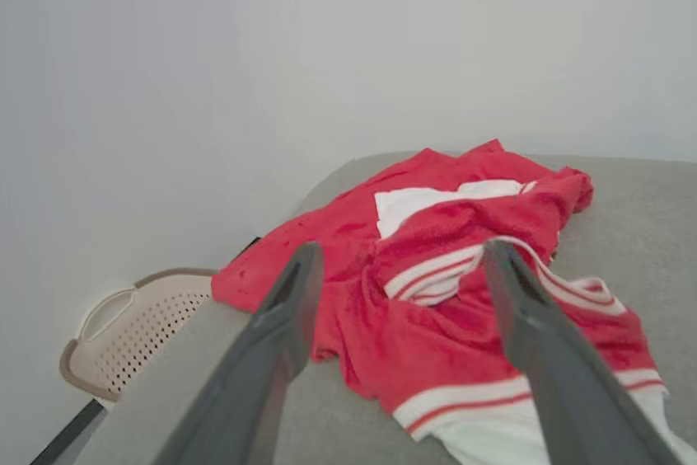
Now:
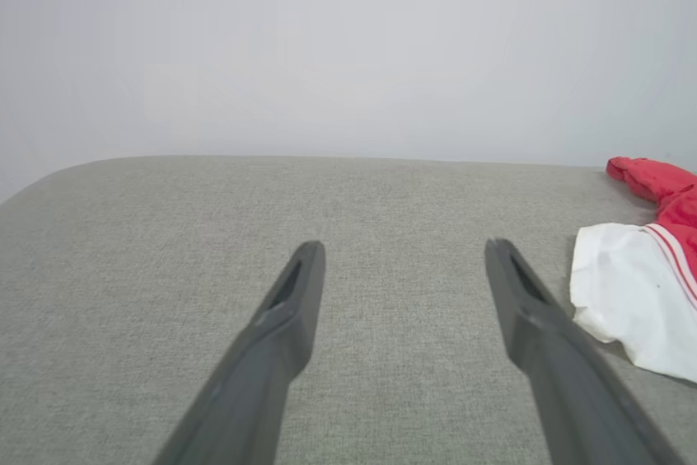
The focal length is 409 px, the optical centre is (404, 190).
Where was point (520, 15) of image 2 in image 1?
out of view
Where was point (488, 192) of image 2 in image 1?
out of view
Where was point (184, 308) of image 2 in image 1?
hidden
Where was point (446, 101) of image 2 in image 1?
out of view
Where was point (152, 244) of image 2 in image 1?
hidden
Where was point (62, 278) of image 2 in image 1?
hidden
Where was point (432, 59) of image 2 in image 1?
out of view
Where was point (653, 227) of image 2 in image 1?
out of view
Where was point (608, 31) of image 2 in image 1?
out of view
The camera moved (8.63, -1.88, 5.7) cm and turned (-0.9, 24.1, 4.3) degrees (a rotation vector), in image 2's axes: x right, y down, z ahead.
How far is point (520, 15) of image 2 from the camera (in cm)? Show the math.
Match in image 1: out of view, so can't triangulate
Depth ≈ 56.2 cm
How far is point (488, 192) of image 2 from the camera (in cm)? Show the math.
Match in image 1: out of view, so can't triangulate
Depth ≈ 41.5 cm
